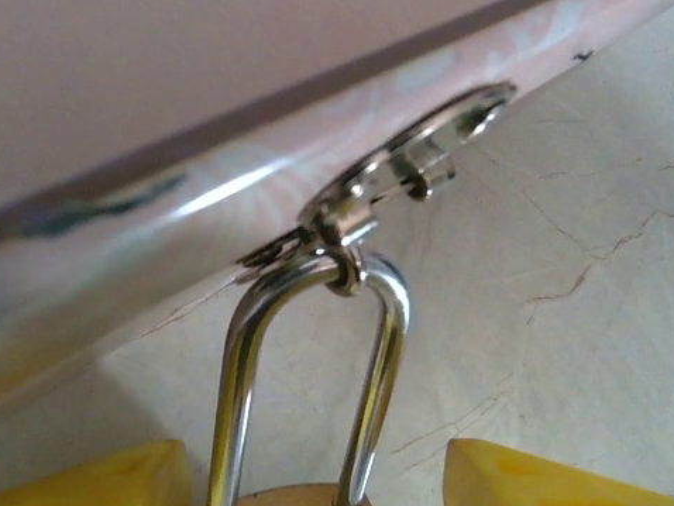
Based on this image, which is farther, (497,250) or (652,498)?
(497,250)

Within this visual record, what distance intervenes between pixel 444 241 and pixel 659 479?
8.6 cm

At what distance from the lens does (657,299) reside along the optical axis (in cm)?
16.7

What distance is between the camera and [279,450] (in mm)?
108

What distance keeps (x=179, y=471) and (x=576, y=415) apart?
0.336 ft

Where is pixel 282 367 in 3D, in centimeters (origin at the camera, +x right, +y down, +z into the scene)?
(-1.1, 2.3, 11.3)

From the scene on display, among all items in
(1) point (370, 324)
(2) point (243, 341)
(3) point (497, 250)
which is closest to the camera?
(2) point (243, 341)

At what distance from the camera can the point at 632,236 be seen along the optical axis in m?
0.170

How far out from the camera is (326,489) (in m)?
0.090

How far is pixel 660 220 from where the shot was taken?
7.02 inches

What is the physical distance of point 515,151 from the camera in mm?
160

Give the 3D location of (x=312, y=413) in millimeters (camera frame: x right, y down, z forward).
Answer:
(-5, 33, 113)

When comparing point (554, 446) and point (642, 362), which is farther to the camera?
point (642, 362)

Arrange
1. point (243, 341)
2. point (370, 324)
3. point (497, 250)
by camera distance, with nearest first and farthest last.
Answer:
point (243, 341), point (370, 324), point (497, 250)

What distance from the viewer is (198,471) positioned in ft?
0.330

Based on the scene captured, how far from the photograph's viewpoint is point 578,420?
0.142 m

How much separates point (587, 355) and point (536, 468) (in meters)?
0.081

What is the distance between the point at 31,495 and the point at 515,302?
0.115 metres

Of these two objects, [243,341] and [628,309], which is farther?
[628,309]

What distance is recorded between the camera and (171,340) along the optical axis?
0.105 metres

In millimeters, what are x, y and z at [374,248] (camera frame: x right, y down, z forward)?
(9, -1, 130)

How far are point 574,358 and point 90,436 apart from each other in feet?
0.386
